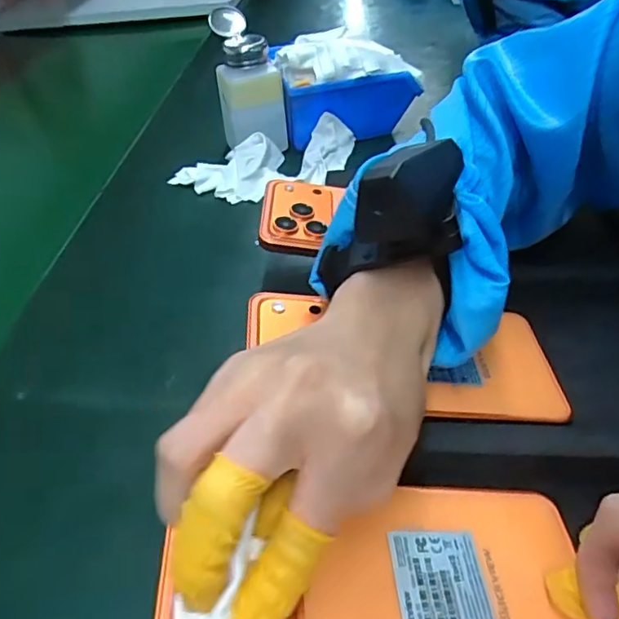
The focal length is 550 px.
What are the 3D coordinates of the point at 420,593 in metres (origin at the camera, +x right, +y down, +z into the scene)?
(0.041, 0.104, 0.217)

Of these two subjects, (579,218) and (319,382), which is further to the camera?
(579,218)

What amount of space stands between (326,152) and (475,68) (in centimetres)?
21.4

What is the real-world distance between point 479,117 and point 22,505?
1.026 feet

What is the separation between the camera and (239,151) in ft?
1.608

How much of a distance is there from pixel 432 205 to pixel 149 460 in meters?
0.194

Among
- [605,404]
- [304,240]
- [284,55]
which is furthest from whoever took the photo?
[284,55]

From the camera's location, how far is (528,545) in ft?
0.784

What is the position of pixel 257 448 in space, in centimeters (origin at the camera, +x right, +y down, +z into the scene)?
(-1.6, 4.1, 17.1)

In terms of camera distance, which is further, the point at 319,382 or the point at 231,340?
the point at 231,340

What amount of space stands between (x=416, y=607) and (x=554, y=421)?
0.389 feet

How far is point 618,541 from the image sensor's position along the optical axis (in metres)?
0.188

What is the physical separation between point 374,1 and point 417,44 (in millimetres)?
229

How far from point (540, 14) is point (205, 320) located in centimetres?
100.8

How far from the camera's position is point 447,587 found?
220 millimetres

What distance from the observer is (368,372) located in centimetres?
20.0

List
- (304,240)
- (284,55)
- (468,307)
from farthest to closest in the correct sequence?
(284,55)
(304,240)
(468,307)

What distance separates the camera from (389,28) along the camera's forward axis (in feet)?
2.477

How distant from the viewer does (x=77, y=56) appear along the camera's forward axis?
0.941 meters

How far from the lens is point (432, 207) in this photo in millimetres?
234

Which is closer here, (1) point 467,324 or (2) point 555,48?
(1) point 467,324

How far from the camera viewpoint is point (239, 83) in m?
0.464

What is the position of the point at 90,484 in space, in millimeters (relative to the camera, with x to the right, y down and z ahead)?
(-112, 88, 286)
